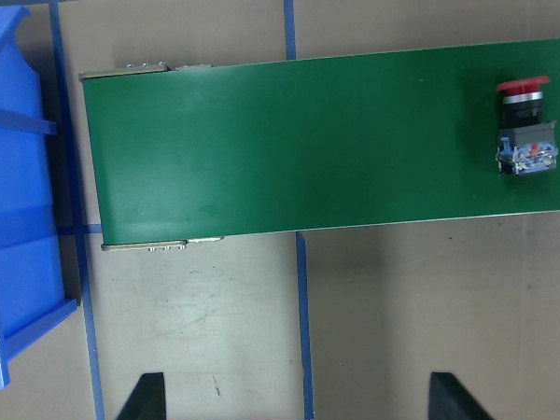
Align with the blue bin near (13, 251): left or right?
left
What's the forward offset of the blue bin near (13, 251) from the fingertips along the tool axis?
roughly 0.222 metres
